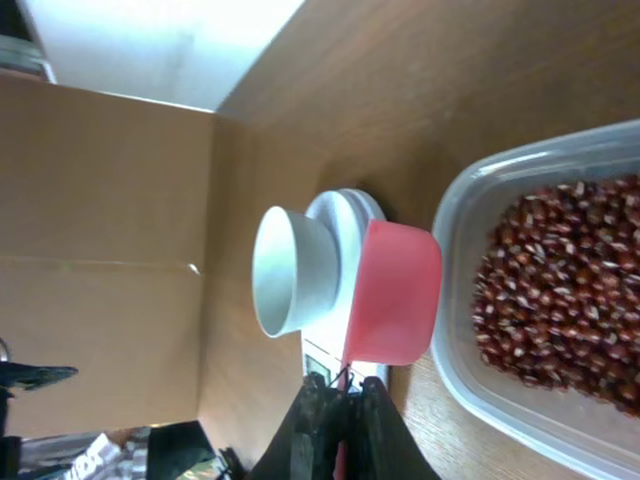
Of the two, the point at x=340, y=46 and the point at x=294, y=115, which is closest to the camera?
The point at x=340, y=46.
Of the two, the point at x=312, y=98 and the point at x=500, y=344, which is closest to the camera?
The point at x=500, y=344.
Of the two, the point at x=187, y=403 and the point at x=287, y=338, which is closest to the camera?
The point at x=287, y=338.
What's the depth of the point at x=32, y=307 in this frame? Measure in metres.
1.022 metres.
